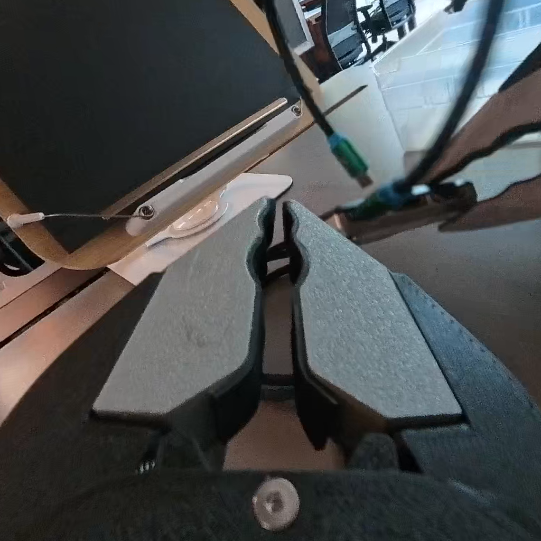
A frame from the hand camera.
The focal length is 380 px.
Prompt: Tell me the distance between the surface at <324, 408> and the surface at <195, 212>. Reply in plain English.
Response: The 3D distance between the surface at <324, 408> and the surface at <195, 212> comes to 43.9cm.

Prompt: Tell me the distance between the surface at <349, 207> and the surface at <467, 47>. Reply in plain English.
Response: The 3D distance between the surface at <349, 207> and the surface at <467, 47> comes to 21.9cm.

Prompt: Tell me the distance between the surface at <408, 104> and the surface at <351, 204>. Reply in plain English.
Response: The 3D distance between the surface at <408, 104> and the surface at <351, 204> comes to 22.5cm.

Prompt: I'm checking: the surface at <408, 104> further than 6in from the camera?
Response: Yes.

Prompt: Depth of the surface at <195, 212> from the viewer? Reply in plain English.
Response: Measured from the camera, the surface at <195, 212> is 48.7cm away.

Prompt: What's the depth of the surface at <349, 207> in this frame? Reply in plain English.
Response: The surface at <349, 207> is at a depth of 21.6cm.

